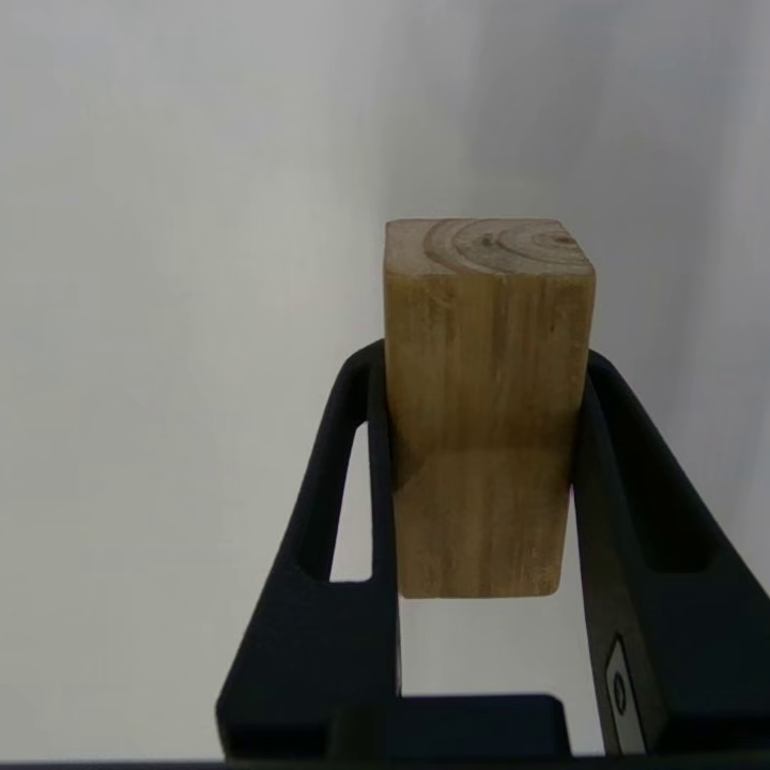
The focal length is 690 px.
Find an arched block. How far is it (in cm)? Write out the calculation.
Position in the image: (488, 278)
Edge pixels: (389, 409), (579, 409)
Apparent size = 579 - 389 = 190 px
Actual size ≈ 2.8 cm
Distance = focal length × actual size / apparent size = 690 × 2.8 / 190 = 10.2 cm
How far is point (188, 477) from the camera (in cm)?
22.5
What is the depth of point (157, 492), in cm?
22.8
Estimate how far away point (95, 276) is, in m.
0.197
